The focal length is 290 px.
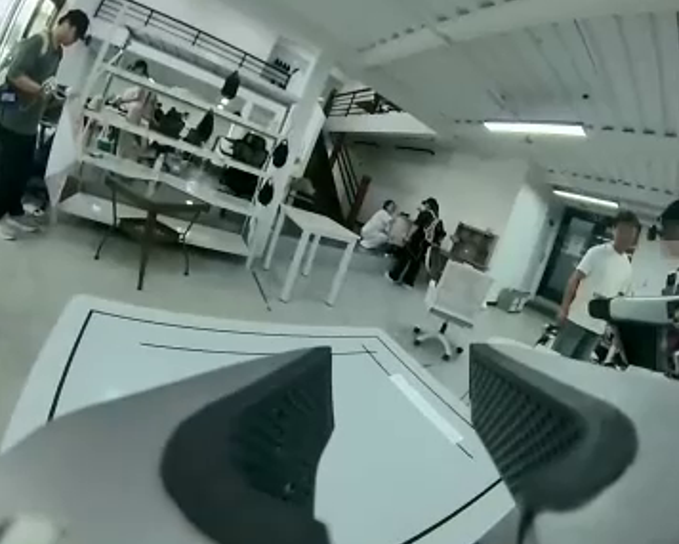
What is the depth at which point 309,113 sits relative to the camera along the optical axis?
3.105 meters

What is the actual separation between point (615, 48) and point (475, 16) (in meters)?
1.121

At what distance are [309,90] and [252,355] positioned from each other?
10.802ft

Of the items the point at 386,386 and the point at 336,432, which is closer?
the point at 336,432

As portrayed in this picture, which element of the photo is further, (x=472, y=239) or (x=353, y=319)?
(x=472, y=239)

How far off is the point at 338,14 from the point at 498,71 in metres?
1.802

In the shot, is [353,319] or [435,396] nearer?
[435,396]

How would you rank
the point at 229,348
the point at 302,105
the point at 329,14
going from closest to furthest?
the point at 229,348, the point at 329,14, the point at 302,105

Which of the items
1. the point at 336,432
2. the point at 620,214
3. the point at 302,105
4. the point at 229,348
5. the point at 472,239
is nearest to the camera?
the point at 336,432

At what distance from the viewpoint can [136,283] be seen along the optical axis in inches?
79.43

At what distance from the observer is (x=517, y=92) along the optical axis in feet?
7.526

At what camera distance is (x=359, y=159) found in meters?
5.860

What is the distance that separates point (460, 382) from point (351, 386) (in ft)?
6.377

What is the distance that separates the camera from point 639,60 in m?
1.005

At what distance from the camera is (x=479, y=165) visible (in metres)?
4.356

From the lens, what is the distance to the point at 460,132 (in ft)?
12.584

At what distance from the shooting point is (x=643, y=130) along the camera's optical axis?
166.8 centimetres

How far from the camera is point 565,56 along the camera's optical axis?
4.734ft

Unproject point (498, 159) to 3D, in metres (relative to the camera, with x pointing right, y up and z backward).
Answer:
(2.688, 1.856, -4.133)

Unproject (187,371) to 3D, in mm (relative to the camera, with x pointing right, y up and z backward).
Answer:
(-263, -177, -492)

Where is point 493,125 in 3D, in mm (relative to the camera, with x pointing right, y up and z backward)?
(1700, 1615, -2632)

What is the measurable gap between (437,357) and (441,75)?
3062mm

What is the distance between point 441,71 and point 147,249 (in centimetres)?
330.1
